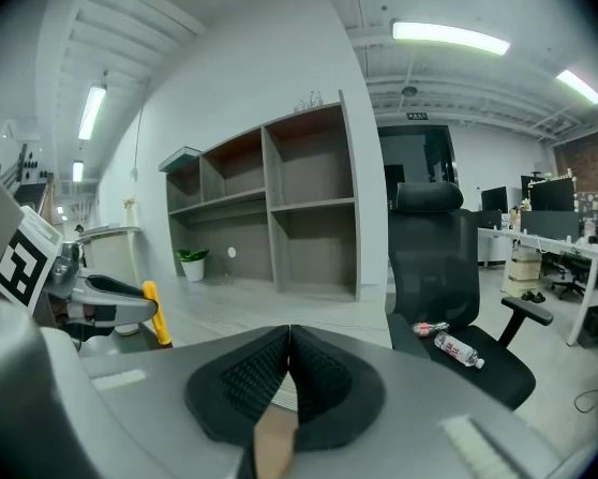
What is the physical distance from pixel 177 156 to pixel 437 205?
3.896 ft

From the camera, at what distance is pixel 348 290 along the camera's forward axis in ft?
1.608

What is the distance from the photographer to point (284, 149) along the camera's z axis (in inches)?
22.43

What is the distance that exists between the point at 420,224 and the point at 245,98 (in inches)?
38.67

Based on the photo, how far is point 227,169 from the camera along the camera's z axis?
678 mm

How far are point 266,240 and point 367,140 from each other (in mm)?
512

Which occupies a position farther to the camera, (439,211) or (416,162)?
(416,162)

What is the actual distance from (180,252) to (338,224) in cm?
69.4

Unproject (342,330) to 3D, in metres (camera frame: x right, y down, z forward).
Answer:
(0.091, 0.186, 0.303)

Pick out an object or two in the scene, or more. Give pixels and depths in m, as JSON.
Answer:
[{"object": "screwdriver", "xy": [161, 327], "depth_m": 0.160}]

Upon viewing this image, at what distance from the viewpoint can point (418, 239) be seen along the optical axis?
65.4 centimetres

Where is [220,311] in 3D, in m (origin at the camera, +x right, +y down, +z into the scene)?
(-0.219, 0.200, 0.403)

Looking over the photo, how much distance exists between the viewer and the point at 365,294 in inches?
17.97

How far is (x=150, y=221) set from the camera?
1046mm

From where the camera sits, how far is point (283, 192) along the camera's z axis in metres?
0.580

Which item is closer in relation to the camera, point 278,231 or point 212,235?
point 278,231

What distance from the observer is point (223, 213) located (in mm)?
704

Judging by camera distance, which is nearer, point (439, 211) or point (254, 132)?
point (254, 132)
